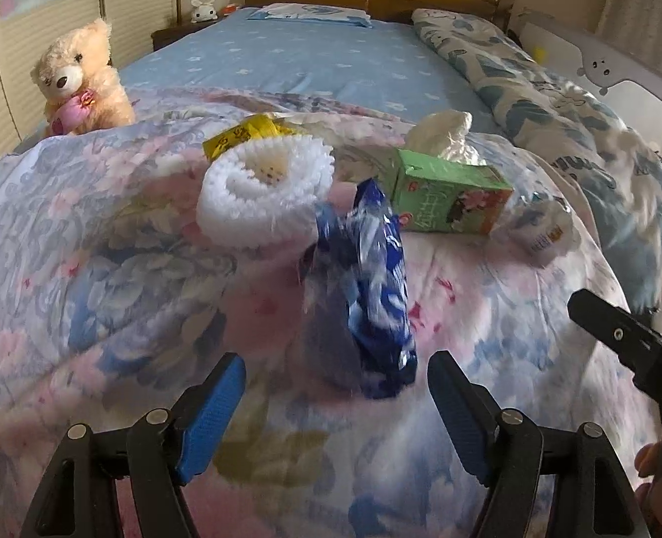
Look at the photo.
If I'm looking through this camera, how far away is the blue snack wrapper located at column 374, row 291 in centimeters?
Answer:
11.7 centimeters
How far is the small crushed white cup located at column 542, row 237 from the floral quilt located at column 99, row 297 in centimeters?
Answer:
30.8 centimeters
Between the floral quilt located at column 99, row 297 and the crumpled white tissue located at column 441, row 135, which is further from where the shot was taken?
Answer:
the crumpled white tissue
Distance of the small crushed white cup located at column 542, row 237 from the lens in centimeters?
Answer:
18.9 centimeters
